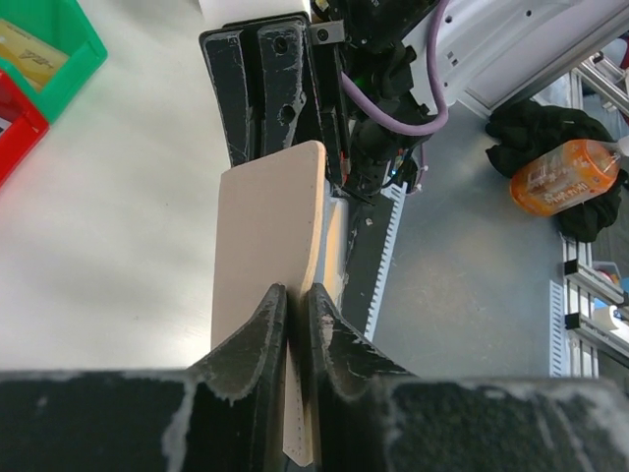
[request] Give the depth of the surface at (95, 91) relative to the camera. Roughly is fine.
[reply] roughly 49 centimeters
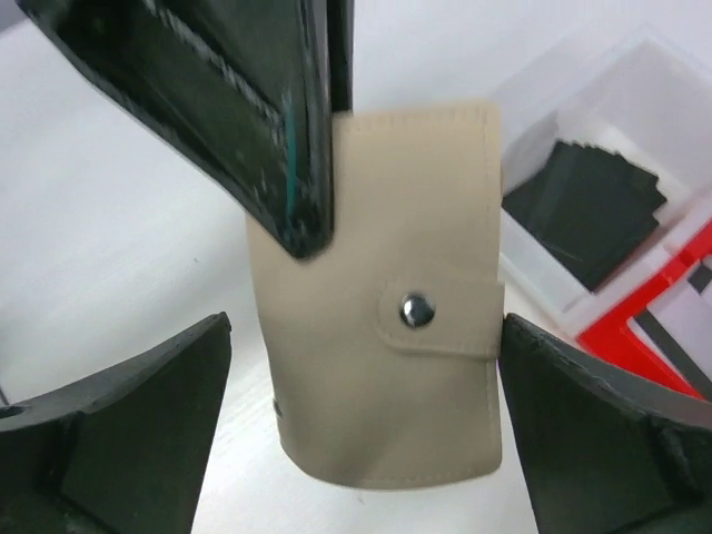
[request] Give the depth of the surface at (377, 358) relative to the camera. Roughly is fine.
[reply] roughly 13 centimeters
